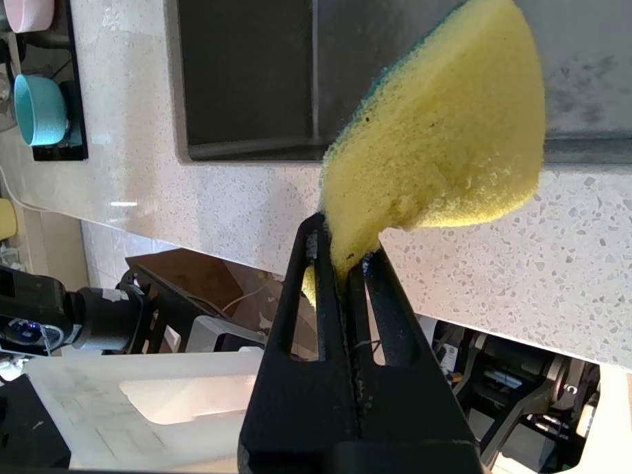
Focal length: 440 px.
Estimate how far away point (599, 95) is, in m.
0.378
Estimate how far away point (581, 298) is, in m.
0.228
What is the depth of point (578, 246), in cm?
22.6
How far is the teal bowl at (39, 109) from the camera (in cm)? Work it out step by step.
Physical span ~ 11.0 cm
Edges: (37, 76), (43, 145)
Apparent span = sqrt((43 - 37)**2 + (145 - 76)**2) = 69 px
Depth = focal length * physical span / apparent span = 440 * 11.0 / 69 = 70.1 cm
